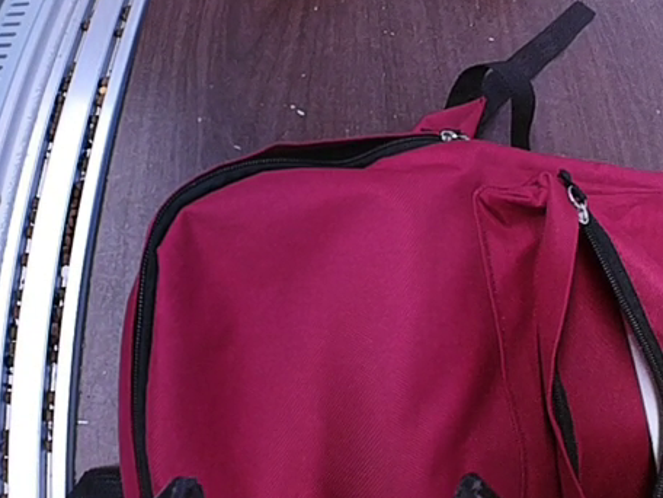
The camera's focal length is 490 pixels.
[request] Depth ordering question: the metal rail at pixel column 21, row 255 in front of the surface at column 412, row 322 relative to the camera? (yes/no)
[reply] No
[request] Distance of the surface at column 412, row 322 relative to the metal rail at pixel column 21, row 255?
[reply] 24.3 centimeters
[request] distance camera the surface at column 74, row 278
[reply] 27.3 centimeters
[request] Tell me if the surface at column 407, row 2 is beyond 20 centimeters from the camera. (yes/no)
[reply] Yes
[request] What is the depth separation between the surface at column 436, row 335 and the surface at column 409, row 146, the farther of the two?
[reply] 4.3 centimeters
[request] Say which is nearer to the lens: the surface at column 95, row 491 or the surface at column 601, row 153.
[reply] The surface at column 95, row 491
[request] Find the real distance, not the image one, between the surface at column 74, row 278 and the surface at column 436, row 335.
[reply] 21.5 centimeters
